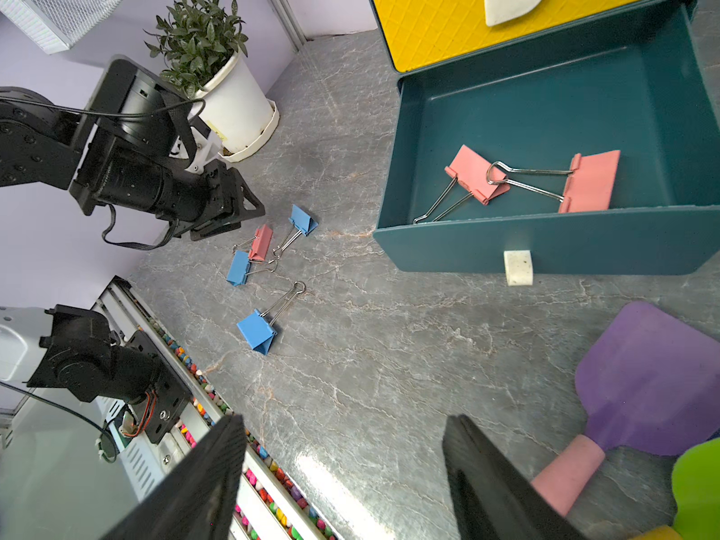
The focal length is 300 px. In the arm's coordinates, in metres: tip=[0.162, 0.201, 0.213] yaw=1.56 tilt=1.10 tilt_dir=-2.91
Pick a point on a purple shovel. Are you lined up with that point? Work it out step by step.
Purple shovel: pixel (664, 383)
Going straight down, the gripper lands at: (448, 462)
Error right in the picture ≈ 0.152 m
Error up in the picture ≈ 0.042 m
Picture right, in the arm's axes = (cos(yaw), sin(yaw)) = (cos(1.56), sin(1.56)) = (0.011, 1.000)
Picture up, in the arm's axes = (-sin(yaw), cos(yaw)) = (-1.000, 0.011)
Move = error right × picture right + error up × picture up = 0.152 × (0.011, 1.000) + 0.042 × (-1.000, 0.011) = (-0.040, 0.152) m
New position = tip + move = (0.162, 0.201) + (-0.040, 0.152) = (0.122, 0.353) m
Distance to move = √((-0.040)² + 0.152²) = 0.157 m
Lined up (within 0.02 m)? 0.157 ≥ 0.02, so no
